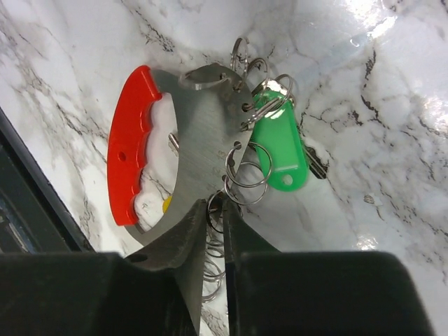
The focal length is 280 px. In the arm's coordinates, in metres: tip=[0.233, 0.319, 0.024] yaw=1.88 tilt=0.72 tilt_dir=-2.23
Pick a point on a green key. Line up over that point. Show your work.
Green key: at (280, 150)
Going straight down, the gripper lands at: (224, 198)
Offset right in the image ≈ 0.034 m
Offset up in the image ≈ 0.033 m
Image right, in the arm's axes = (cos(yaw), sin(yaw)) = (cos(1.88), sin(1.88)) = (-0.304, 0.953)
Image up, in the arm's axes = (-sin(yaw), cos(yaw)) = (-0.953, -0.304)
Move = offset right * image right + offset up * image up = 0.034 * (-0.304, 0.953) + 0.033 * (-0.953, -0.304) = (-0.042, 0.022) m
Goal = tip + move = (0.233, 0.319) + (-0.042, 0.022) = (0.191, 0.341) m
Length of the move = sqrt((-0.042)^2 + 0.022^2) = 0.047 m
Lined up already (within 0.02 m)? 0.047 >= 0.02, so no
